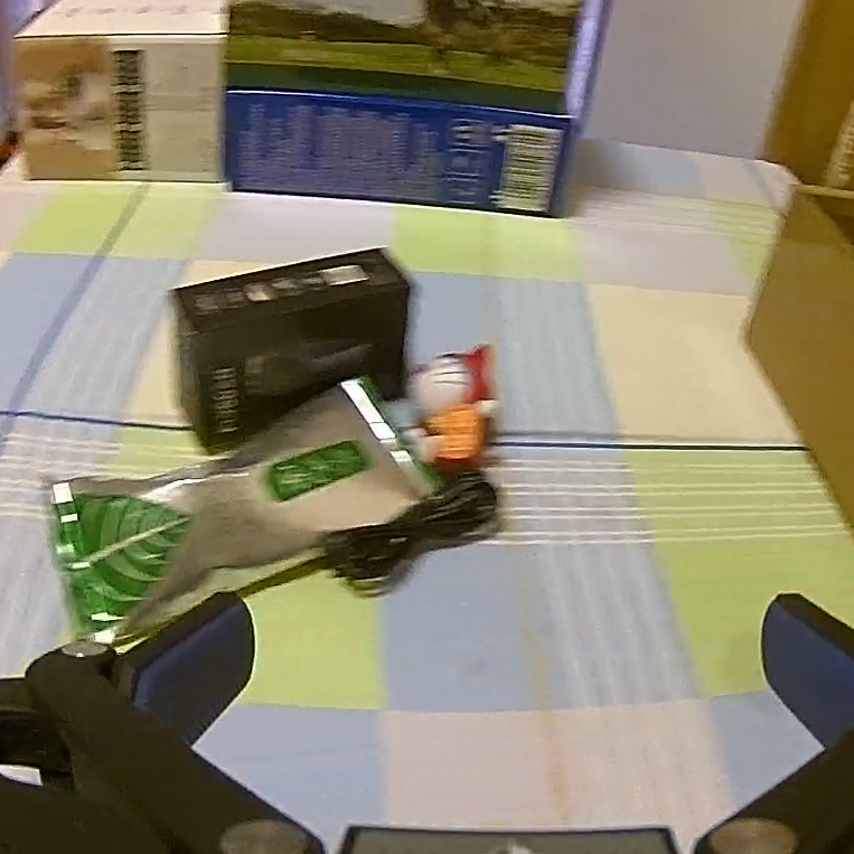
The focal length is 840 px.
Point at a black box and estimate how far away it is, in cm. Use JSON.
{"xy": [255, 340], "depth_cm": 41.3}
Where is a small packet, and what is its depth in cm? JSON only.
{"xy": [138, 547], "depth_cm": 34.3}
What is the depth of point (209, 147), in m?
0.636
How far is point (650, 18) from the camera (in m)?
1.261
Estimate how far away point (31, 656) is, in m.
0.320
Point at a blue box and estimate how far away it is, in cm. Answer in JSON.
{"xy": [306, 142], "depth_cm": 63.4}
